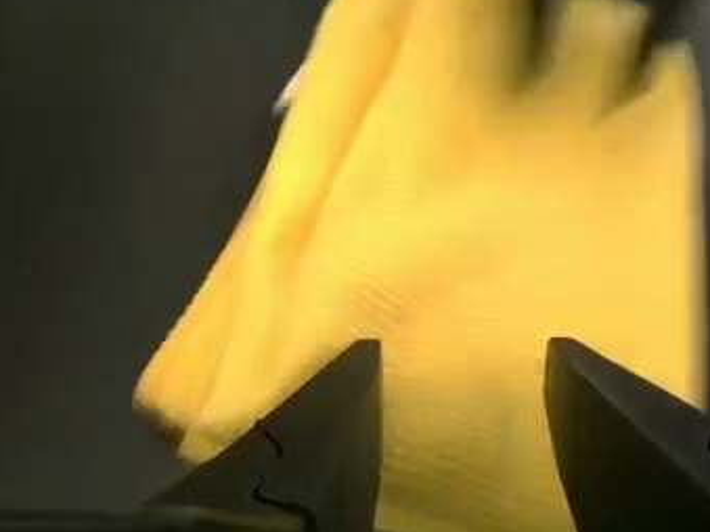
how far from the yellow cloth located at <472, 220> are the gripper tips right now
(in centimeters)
about 5.2 centimeters

